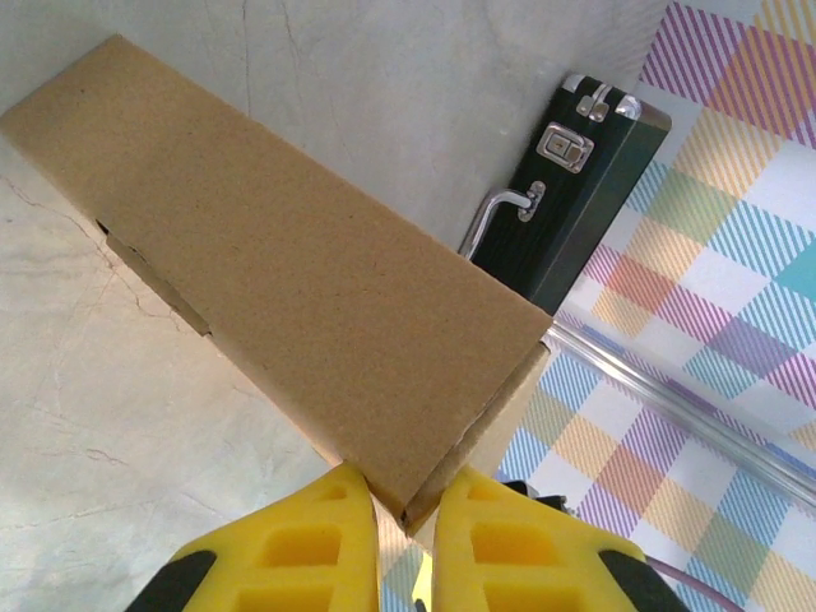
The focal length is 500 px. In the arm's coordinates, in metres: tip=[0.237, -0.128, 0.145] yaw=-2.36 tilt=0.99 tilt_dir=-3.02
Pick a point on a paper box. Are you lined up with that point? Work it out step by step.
Paper box: pixel (293, 281)
Where the gripper would land if it went straight down: (35, 178)
Error right in the image ≈ 0.015 m
Error up in the image ≈ 0.016 m, after correcting for the viewing angle (in raw pixels, the point is below the landing spot)
Image right, in the arm's axes = (cos(yaw), sin(yaw)) = (cos(-2.36), sin(-2.36)) = (-0.710, -0.704)
Image up, in the arm's axes = (-sin(yaw), cos(yaw)) = (0.704, -0.710)
Move = error right · image right + error up · image up = 0.015 · (-0.710, -0.704) + 0.016 · (0.704, -0.710) = (0.001, -0.022) m
Target = tip + move = (0.237, -0.128) + (0.001, -0.022) = (0.238, -0.150) m
Distance to move = √(0.001² + (-0.022)²) = 0.022 m
Lined up (within 0.02 m)? 0.022 ≥ 0.02, so no
